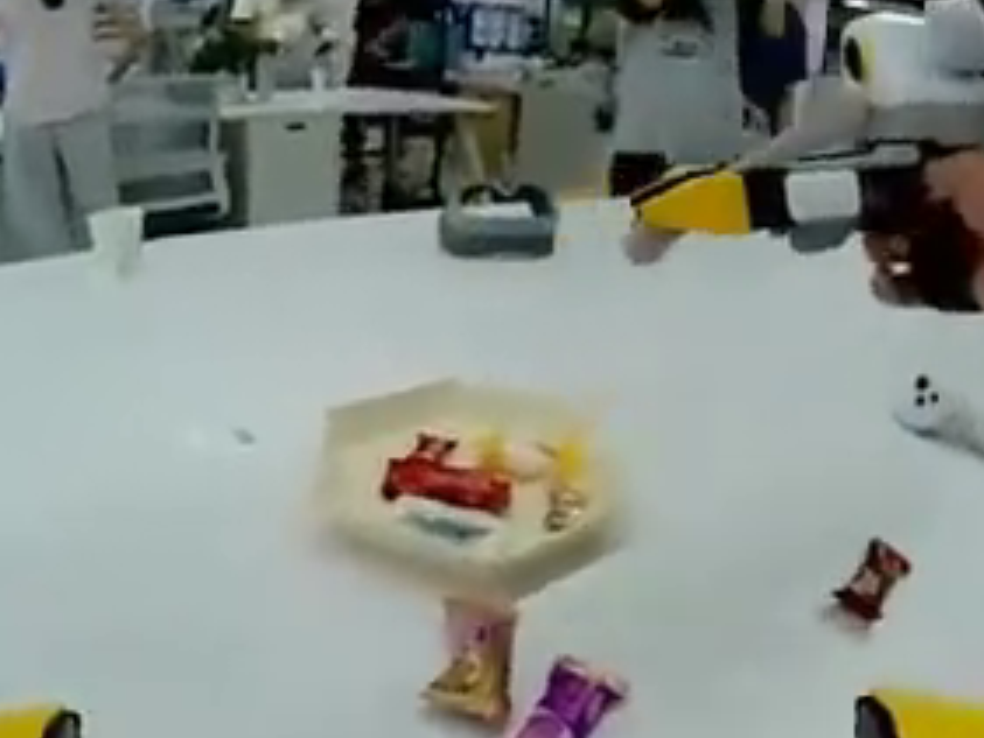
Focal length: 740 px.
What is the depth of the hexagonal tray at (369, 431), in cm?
48.4
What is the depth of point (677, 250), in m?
1.116
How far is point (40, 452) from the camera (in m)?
0.498
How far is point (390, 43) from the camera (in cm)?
386.6
